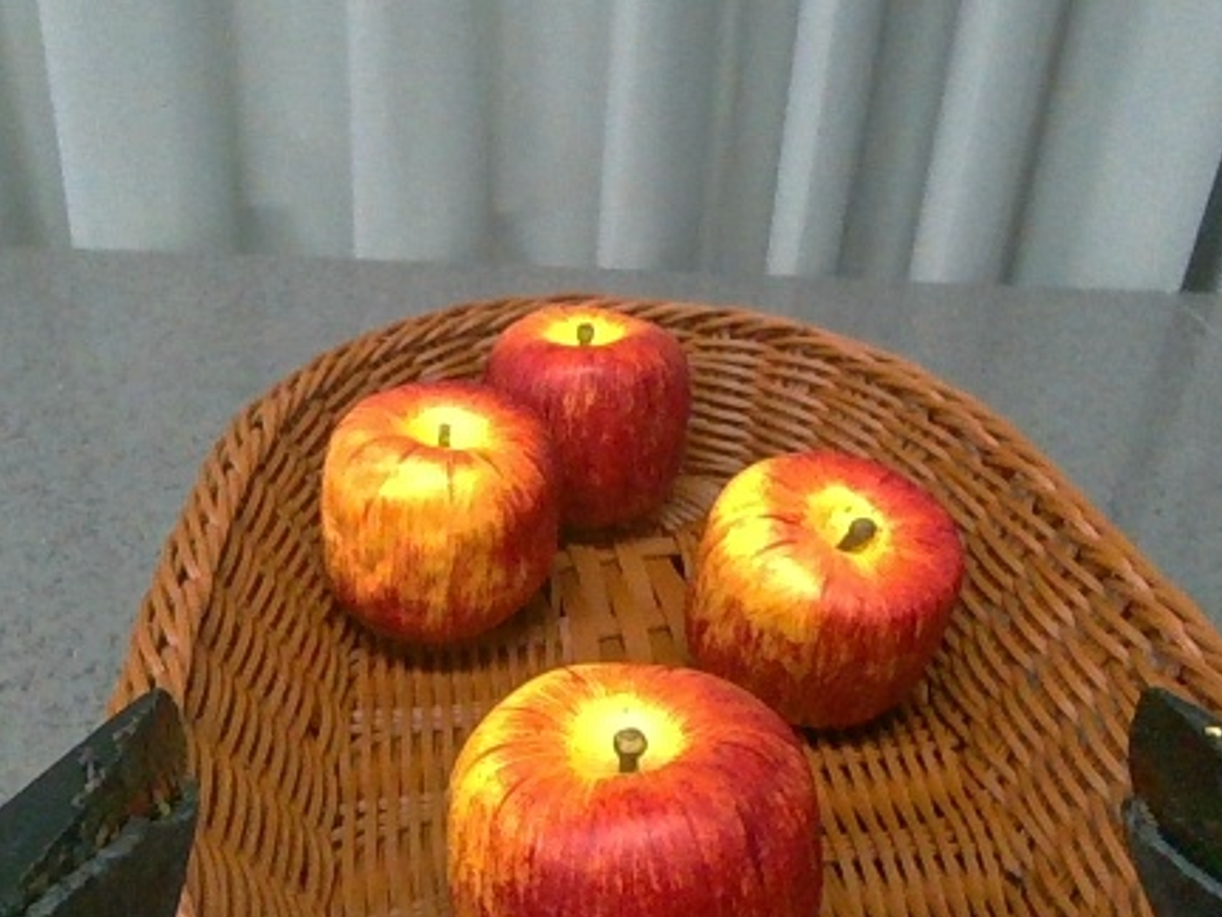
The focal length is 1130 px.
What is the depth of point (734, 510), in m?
0.291
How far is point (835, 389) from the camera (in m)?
0.390
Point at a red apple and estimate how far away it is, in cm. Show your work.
Location: (603, 375)
Edge pixels: (553, 307), (661, 506)
Size in the image = √((661 − 553)² + (506 − 307)²) = 226 px
Real size ≈ 7.5 cm
Distance = focal length × real size ÷ size in the image = 1130 × 7.5 ÷ 226 = 37.5 cm
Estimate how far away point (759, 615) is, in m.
0.278
